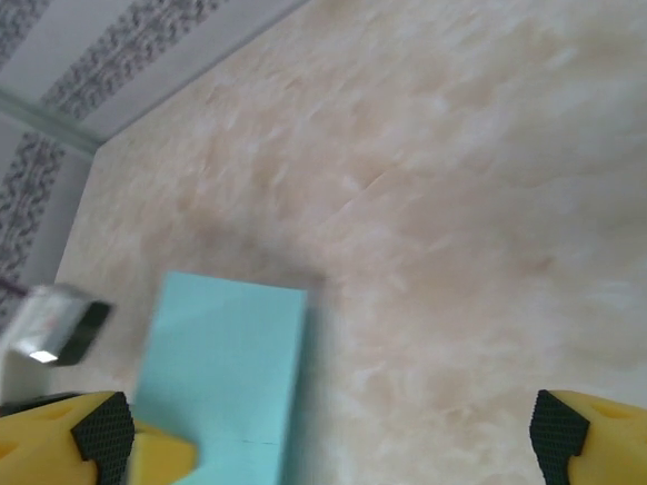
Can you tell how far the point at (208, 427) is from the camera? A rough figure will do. The point at (208, 427) sits about 26 cm away.
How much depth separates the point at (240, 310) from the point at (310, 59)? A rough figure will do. By about 15 cm.
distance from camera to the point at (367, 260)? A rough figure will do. Close to 30 cm.
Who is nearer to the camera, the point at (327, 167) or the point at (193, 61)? The point at (327, 167) is nearer the lens.
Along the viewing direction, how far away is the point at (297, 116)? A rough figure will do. Around 42 cm.
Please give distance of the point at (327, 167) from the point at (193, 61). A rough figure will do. Best guess: 37 cm.
